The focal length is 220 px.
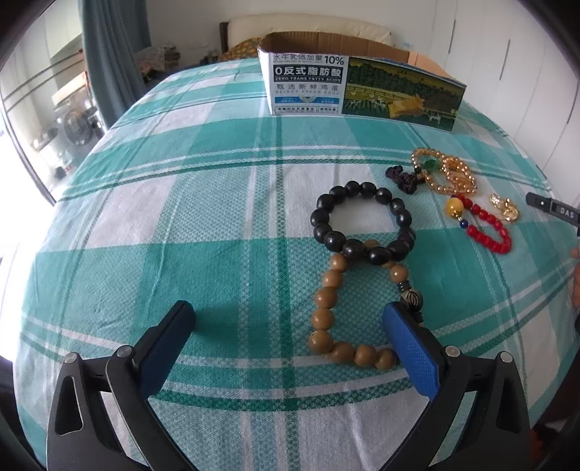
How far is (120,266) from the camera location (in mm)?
123

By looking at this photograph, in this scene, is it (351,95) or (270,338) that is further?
(351,95)

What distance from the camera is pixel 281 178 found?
0.168 meters

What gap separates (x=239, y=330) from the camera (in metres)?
0.104

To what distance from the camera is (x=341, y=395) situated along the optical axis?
0.085 meters

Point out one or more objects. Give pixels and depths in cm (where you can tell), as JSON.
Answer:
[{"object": "red bead bracelet", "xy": [486, 226]}, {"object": "dark knotted tassel", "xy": [402, 178], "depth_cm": 15.7}, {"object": "black bead bracelet", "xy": [362, 223]}, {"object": "open cardboard box", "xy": [362, 84], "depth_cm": 20.1}, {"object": "amber bead bracelet", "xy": [447, 172]}, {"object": "tan wooden bead bracelet", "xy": [353, 309]}]

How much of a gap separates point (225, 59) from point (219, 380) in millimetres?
2183

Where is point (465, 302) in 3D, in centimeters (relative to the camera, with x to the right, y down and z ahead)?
(11.5, 4.0, 10.8)

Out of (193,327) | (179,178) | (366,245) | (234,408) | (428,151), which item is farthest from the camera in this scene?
(428,151)

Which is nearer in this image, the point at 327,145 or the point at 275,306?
the point at 275,306

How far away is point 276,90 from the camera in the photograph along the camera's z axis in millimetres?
209

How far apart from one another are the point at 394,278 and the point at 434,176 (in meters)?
0.130

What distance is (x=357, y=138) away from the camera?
0.205m

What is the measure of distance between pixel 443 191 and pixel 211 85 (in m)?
0.409

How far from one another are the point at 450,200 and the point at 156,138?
1.039 feet

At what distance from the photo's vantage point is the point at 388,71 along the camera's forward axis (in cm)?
18.1

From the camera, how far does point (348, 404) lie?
82mm

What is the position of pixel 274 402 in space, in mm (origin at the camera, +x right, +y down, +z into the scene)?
(-6, 75, 84)
